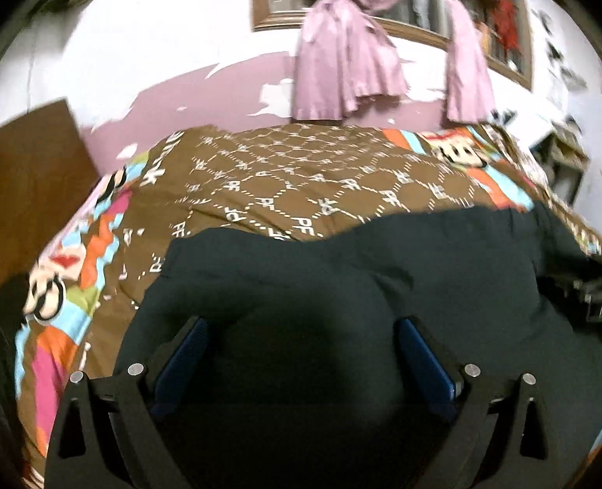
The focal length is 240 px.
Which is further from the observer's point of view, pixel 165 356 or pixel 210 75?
pixel 210 75

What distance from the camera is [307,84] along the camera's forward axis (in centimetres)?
75.6

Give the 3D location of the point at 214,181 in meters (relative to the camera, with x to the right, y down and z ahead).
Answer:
(-0.192, -0.141, 0.491)

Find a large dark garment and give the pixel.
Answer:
(338, 270)

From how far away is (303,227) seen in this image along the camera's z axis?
0.328 metres

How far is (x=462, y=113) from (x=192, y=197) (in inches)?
47.48

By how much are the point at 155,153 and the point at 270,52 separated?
572 millimetres

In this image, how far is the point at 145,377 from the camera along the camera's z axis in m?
0.062

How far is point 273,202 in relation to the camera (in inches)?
14.32

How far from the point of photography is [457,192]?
0.367 metres

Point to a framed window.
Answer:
[505,40]

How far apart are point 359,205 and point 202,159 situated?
415mm

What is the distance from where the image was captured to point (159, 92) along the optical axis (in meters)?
0.692

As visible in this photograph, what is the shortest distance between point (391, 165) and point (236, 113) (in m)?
0.702

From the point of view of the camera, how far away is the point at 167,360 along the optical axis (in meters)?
0.074

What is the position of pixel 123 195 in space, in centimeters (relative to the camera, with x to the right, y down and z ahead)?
(-50.1, -14.3, 52.7)

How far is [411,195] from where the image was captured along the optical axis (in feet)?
1.225

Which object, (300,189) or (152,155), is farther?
(152,155)

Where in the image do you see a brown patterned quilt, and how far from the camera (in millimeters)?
[299, 176], 450 millimeters
